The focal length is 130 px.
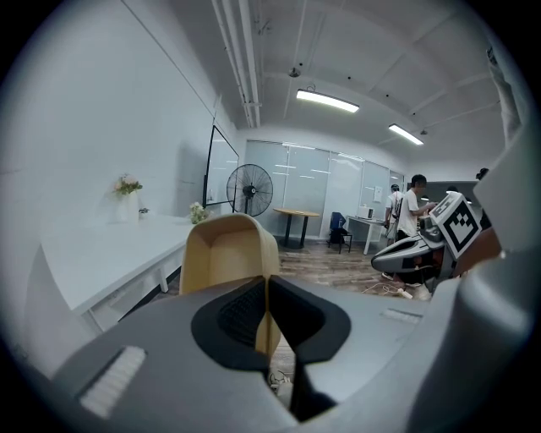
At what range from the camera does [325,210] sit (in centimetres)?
325.5

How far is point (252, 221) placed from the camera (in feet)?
0.419

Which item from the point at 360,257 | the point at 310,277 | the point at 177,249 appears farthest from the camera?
the point at 360,257

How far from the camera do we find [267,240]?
118 millimetres

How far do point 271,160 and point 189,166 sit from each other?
7.230 ft

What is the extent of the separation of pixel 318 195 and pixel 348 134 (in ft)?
6.875

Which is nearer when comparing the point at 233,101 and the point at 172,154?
the point at 172,154

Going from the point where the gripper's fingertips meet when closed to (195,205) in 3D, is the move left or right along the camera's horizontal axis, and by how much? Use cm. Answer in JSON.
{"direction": "left", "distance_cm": 48.6}

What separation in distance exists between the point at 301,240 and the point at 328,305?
282.3 cm

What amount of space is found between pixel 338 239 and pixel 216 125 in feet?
11.957

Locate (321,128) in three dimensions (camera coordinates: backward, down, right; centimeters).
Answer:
(-295.1, -235.8, 149.7)

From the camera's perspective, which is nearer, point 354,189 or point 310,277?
point 310,277

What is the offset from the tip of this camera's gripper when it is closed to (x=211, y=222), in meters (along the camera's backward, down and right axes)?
(-0.035, -0.043, -0.074)

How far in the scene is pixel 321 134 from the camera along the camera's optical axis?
9.756ft

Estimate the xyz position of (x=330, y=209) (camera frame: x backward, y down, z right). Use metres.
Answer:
(-3.253, -0.145, 1.741)

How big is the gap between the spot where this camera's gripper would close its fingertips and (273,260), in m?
0.014

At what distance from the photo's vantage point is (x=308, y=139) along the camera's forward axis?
9.848 feet

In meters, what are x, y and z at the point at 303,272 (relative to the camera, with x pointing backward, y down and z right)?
(-1.670, 0.824, 0.507)

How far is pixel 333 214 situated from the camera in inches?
109.20

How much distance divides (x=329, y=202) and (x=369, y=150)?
2210 millimetres

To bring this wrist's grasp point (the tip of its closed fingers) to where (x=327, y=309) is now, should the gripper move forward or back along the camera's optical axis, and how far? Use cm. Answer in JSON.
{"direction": "back", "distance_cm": 5.0}

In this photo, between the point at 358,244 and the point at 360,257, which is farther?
the point at 358,244

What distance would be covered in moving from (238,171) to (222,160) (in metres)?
0.287

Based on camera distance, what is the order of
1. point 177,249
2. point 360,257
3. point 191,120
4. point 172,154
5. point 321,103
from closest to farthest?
point 177,249, point 172,154, point 191,120, point 360,257, point 321,103

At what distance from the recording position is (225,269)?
0.153m

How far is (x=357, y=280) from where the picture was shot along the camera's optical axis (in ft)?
4.788

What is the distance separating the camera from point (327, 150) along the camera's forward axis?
303.6 cm
